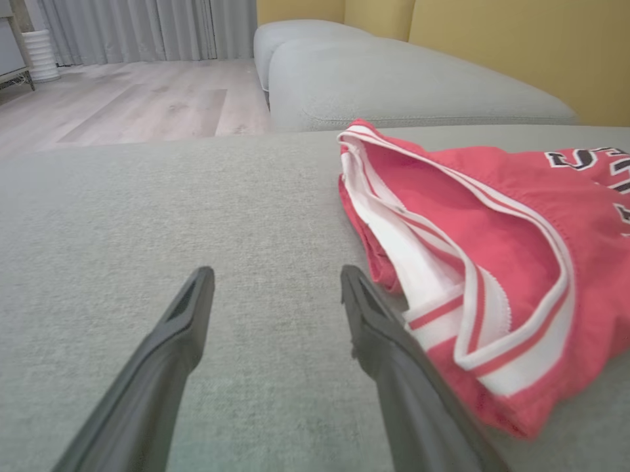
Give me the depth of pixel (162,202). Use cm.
23.2
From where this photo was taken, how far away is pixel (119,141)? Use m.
1.322
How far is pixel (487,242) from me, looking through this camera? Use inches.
6.5
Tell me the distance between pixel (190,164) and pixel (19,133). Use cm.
177.9
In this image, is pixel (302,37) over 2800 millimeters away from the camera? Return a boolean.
False
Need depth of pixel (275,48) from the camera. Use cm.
145.5
